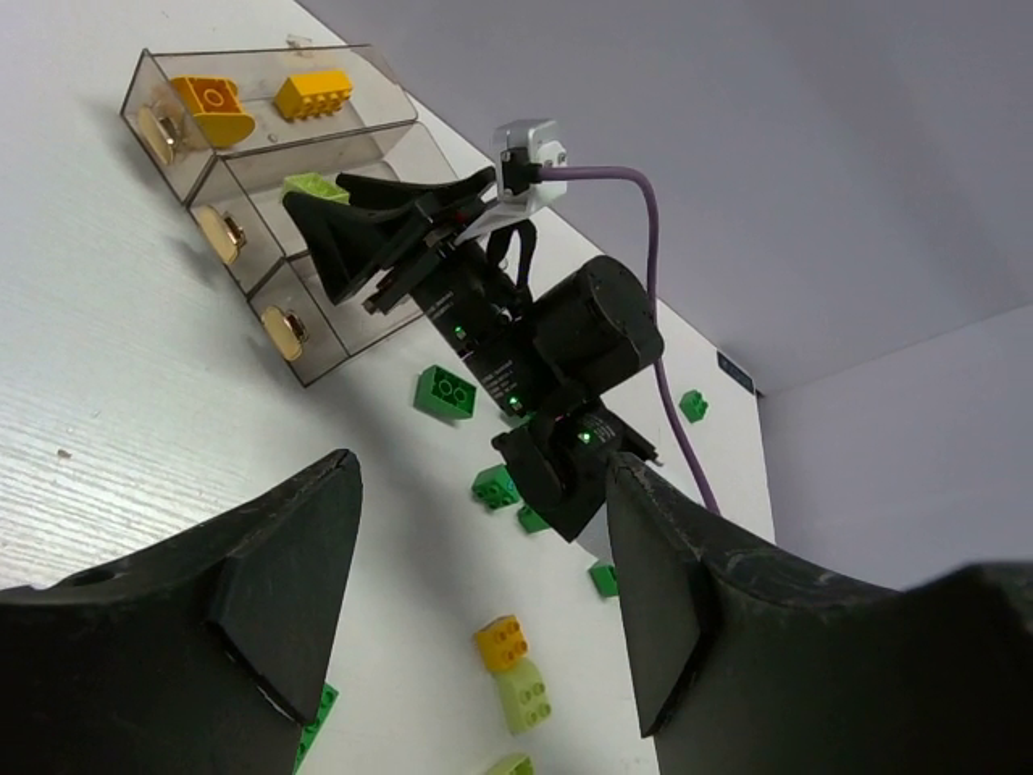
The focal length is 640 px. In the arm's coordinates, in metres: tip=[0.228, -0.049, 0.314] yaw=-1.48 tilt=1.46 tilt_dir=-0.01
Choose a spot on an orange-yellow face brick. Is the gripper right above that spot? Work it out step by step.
Orange-yellow face brick: at (501, 641)
Where the gripper would land: (109, 628)
Gap right in the picture ≈ 0.268 m
Gap up in the picture ≈ 0.022 m, after correcting for the viewing angle (in raw pixels, the point is below the landing spot)
Picture right, in the arm's axes = (cos(yaw), sin(yaw)) = (cos(-1.48), sin(-1.48)) = (0.091, -0.996)
Picture up, in the arm's axes = (-sin(yaw), cos(yaw)) = (0.996, 0.091)
Move = gap right · picture right + gap up · picture up = 0.268 · (0.091, -0.996) + 0.022 · (0.996, 0.091) = (0.046, -0.265) m
Target = tip + move = (0.228, -0.049) + (0.046, -0.265) = (0.274, -0.314) m
Distance to move = √(0.046² + (-0.265)²) = 0.269 m
Lined up (within 0.02 m)? 0.269 ≥ 0.02, so no
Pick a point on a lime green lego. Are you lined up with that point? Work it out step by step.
Lime green lego: at (522, 687)
Where the gripper would land: (109, 628)
Gap right in the picture ≈ 0.292 m
Gap up in the picture ≈ -0.009 m
Picture right, in the arm's axes = (cos(yaw), sin(yaw)) = (cos(-1.48), sin(-1.48)) = (0.091, -0.996)
Picture up, in the arm's axes = (-sin(yaw), cos(yaw)) = (0.996, 0.091)
Move = gap right · picture right + gap up · picture up = 0.292 · (0.091, -0.996) + (-0.009) · (0.996, 0.091) = (0.018, -0.292) m
Target = tip + move = (0.228, -0.049) + (0.018, -0.292) = (0.246, -0.341) m
Distance to move = √(0.018² + (-0.292)²) = 0.293 m
Lined up (within 0.02 m)? 0.293 ≥ 0.02, so no
